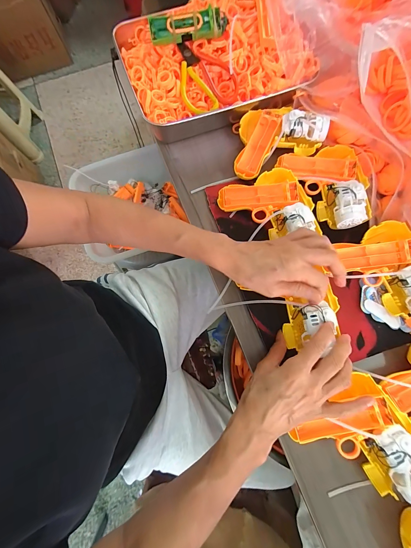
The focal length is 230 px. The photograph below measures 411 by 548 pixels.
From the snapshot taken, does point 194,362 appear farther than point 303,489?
Yes

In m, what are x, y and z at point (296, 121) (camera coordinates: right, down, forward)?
(0.141, -0.236, 0.362)

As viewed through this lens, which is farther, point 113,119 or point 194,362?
point 113,119

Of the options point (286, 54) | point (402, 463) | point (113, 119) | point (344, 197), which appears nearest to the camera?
point (402, 463)

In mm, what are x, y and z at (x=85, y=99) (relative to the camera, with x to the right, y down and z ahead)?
(-686, -995, 1329)

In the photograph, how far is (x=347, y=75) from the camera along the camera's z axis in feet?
1.19

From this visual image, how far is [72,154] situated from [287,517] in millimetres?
1676

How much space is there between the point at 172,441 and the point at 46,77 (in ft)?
6.21

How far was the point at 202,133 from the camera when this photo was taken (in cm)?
41.6

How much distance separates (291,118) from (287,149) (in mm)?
44

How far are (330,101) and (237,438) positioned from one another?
0.49 meters

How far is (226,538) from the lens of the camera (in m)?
0.45

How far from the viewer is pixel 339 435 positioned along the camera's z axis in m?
0.28

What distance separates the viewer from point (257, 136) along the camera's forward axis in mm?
382

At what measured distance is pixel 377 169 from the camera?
362 mm

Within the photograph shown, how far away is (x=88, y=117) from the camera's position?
4.217 feet

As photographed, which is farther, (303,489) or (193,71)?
(193,71)

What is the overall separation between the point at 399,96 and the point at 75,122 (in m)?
1.48

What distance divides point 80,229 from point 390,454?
44.9 cm

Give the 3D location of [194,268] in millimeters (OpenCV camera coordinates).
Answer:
(-22, -10, 470)

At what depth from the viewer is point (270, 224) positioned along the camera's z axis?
348mm

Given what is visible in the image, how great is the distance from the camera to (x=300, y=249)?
0.27m

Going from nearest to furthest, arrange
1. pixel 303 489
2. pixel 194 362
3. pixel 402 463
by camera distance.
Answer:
pixel 402 463, pixel 303 489, pixel 194 362
